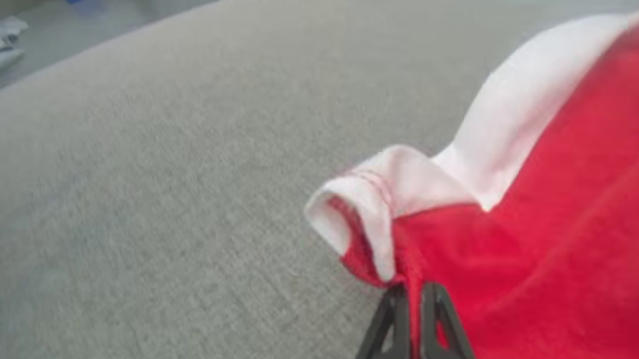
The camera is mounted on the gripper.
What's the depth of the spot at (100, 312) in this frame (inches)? About 7.1 inches from the camera.
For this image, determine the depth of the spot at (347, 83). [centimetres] Looks like 29.1 centimetres.
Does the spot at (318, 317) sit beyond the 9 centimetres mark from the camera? yep
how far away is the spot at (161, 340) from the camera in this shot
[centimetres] Approximately 16.1 centimetres.
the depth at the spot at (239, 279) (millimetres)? About 173 millimetres from the camera.
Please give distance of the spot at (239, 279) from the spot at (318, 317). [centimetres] My estimate is 4.2 centimetres.
